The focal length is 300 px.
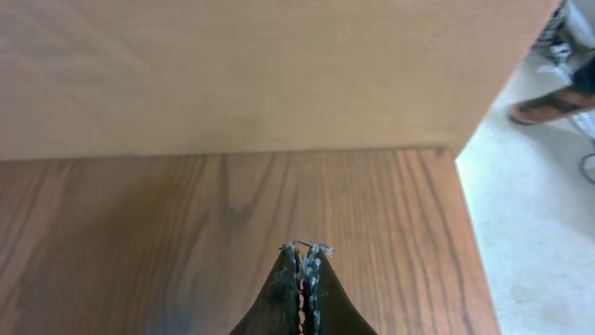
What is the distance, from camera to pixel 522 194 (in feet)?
3.790

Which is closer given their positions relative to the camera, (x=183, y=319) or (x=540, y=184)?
(x=183, y=319)

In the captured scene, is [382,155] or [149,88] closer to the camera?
[149,88]

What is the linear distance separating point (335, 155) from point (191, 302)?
21.4 centimetres

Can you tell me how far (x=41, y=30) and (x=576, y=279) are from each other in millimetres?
1436

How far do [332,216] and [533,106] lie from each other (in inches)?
57.05

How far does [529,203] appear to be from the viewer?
1.135 m

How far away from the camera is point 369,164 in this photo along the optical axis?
342 mm

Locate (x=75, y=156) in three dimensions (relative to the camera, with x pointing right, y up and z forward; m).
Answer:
(-0.288, 0.012, 0.393)

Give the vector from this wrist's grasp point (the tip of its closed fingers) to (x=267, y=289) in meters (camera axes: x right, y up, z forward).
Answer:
(-0.006, 0.005, -0.021)

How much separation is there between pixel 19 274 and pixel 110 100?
0.709 ft

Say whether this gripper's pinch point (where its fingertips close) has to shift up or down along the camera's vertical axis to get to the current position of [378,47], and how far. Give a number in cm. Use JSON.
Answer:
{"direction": "up", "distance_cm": 12.4}

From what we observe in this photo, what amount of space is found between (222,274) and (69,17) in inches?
9.68

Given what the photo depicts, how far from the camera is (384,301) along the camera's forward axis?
270 millimetres

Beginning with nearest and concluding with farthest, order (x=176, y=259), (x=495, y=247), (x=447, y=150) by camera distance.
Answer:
(x=176, y=259) → (x=447, y=150) → (x=495, y=247)

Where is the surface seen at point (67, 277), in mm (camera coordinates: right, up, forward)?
(-239, -117, 313)

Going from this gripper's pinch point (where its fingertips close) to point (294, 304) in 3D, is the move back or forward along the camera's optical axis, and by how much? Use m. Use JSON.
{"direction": "back", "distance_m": 0.028}

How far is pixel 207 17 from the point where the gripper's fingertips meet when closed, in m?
0.190

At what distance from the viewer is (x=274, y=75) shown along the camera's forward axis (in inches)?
10.06

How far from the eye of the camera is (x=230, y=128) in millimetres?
325

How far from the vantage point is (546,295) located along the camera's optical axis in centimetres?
97.0

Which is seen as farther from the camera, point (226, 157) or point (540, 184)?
point (540, 184)

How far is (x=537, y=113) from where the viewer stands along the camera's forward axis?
1.294 metres

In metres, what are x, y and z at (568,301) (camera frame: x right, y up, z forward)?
(0.875, -0.431, 0.957)

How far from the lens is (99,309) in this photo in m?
0.293

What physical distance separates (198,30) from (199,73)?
4.4cm

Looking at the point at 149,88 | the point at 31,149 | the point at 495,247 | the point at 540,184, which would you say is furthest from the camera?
the point at 540,184
